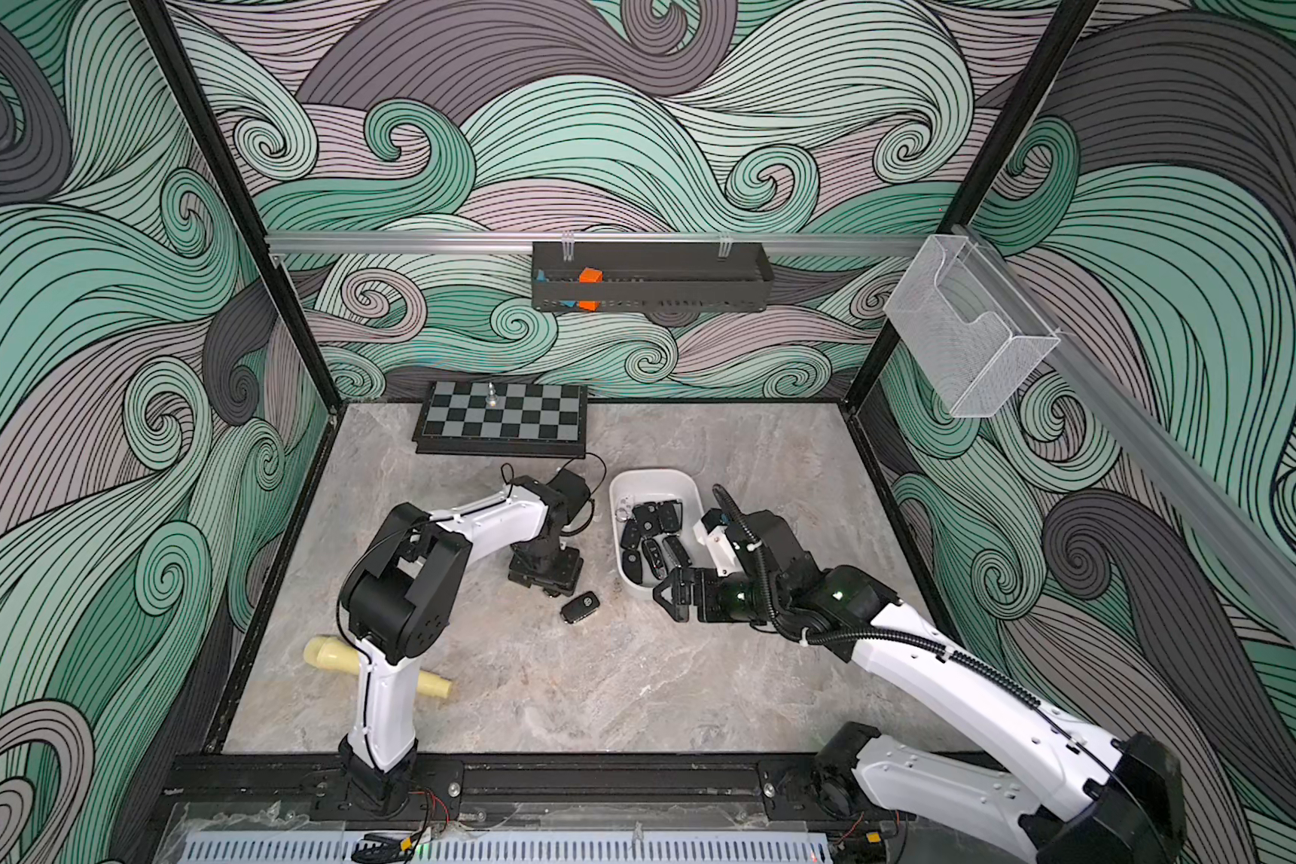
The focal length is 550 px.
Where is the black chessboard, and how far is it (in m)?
(456, 418), 1.159 m
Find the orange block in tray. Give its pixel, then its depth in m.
(587, 275), 0.886 m
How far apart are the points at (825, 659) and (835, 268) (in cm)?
69.9
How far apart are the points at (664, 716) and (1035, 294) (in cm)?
82.1
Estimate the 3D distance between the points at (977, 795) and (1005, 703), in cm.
14.0
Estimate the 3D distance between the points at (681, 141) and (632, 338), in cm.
38.6
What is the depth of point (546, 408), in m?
1.173
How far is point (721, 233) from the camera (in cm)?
96.8
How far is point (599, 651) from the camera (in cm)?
87.9
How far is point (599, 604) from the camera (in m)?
0.922
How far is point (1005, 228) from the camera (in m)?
0.847
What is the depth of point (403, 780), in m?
0.658
